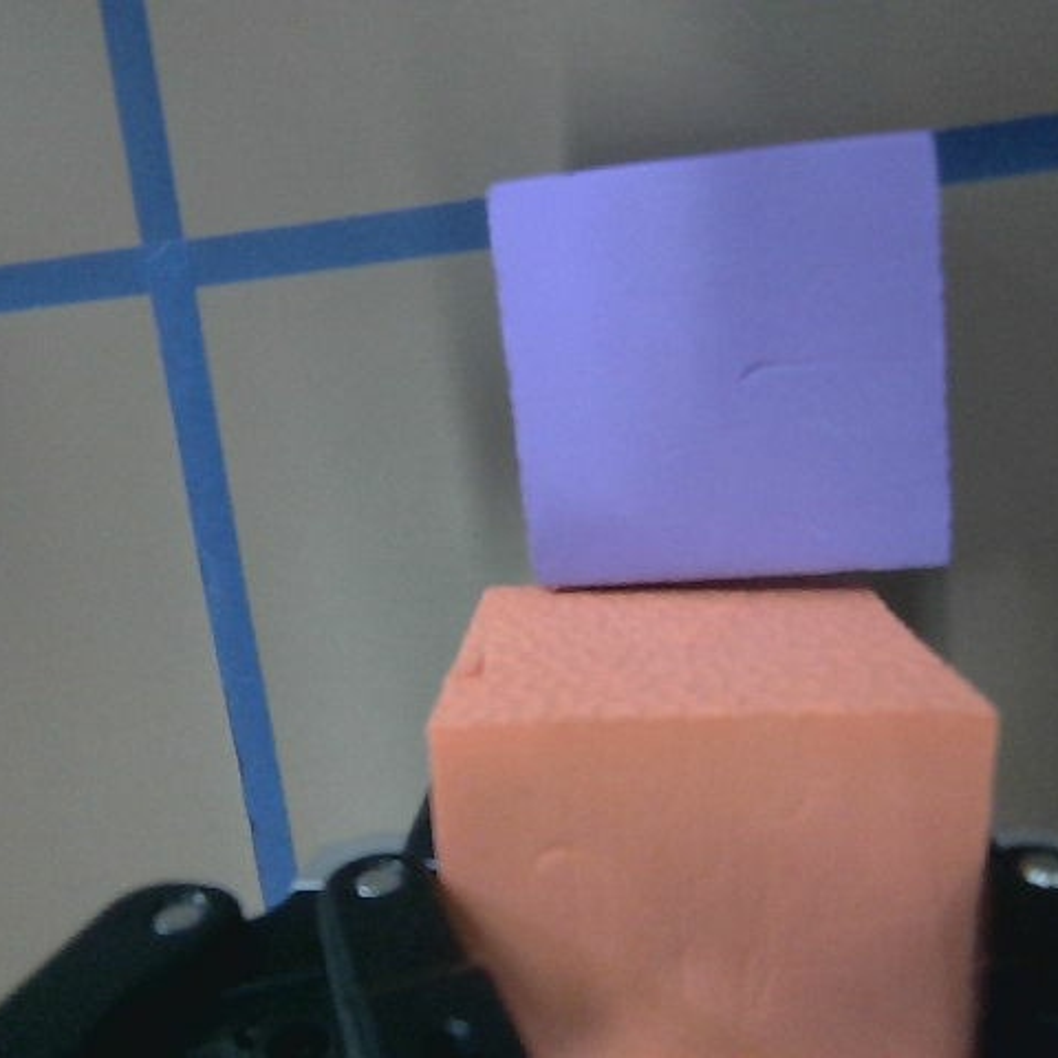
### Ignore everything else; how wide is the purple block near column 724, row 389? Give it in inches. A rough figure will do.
2 in

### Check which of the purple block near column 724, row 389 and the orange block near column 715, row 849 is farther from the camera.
The purple block

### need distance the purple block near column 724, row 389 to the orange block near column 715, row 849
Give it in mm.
61 mm

